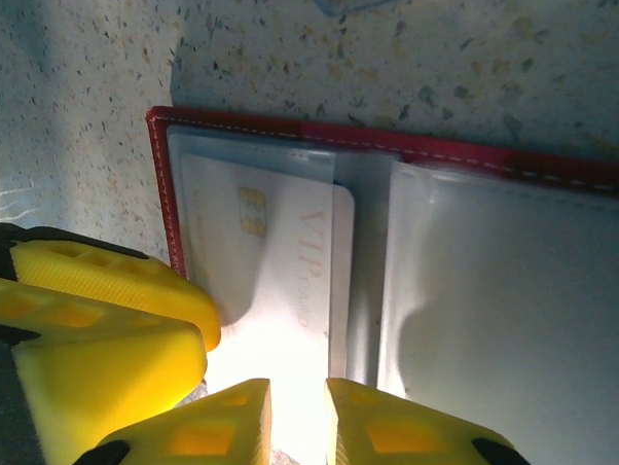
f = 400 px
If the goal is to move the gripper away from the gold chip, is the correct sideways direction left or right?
Right.
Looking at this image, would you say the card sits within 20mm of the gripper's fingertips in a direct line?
No.
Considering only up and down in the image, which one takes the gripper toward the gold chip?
Up.
